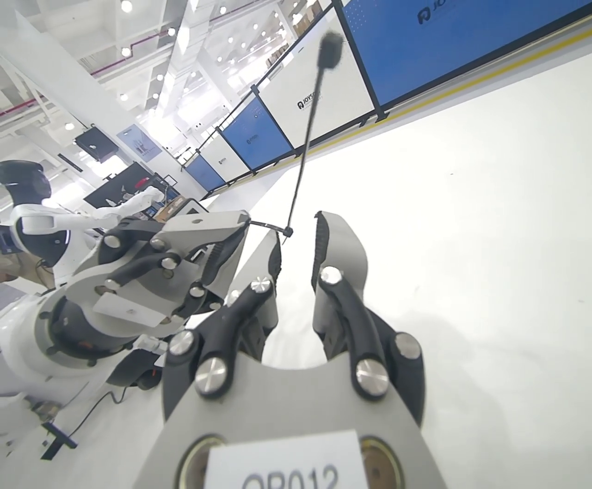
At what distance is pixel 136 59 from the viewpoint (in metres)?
3.655

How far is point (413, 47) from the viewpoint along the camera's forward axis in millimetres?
1607

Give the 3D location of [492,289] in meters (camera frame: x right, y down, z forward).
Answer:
(0.148, 0.049, 0.167)

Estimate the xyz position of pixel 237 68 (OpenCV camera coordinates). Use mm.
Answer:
(-1658, -3670, 4695)

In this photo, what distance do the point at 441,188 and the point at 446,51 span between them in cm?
200.6

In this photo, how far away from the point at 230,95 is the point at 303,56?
365.4 centimetres

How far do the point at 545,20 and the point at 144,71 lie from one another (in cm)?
564.9

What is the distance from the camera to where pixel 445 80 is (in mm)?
1687

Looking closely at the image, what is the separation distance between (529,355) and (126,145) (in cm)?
415.6

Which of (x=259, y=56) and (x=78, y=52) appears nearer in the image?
(x=78, y=52)

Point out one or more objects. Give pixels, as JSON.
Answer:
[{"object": "short black zip tie", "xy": [266, 225]}]

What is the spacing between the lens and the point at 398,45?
1634 millimetres

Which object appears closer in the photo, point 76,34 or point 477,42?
point 477,42

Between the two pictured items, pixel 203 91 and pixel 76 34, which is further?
pixel 203 91

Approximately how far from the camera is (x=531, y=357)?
5.14 inches

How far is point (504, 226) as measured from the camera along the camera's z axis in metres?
0.196

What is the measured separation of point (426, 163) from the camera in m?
0.326

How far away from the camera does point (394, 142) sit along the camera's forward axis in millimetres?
430
